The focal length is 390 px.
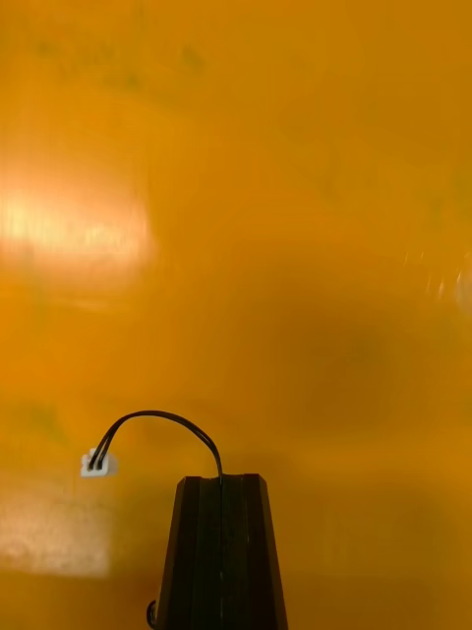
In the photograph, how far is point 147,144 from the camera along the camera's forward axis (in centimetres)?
11.0

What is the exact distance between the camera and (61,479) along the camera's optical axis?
115 mm

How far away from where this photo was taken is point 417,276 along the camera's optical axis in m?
0.120

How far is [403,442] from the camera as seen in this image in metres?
0.124

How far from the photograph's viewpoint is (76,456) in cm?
11.5

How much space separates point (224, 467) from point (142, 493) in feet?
0.086

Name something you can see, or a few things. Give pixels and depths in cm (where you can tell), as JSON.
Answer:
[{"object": "thin black cable", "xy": [169, 416]}, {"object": "small white plug", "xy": [95, 463], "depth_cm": 11.5}]

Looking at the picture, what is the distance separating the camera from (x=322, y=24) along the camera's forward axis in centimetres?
11.2

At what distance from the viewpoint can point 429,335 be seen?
122mm

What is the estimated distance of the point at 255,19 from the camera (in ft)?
0.363

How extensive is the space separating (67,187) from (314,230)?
0.073 meters

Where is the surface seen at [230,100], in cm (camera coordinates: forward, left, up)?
(11.2, -0.1, 5.9)

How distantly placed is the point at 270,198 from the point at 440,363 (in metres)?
0.075

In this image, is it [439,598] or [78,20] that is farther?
[439,598]

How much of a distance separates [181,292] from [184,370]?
0.023 m

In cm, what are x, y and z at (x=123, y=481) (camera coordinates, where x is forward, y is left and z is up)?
(11.7, 3.1, -5.3)
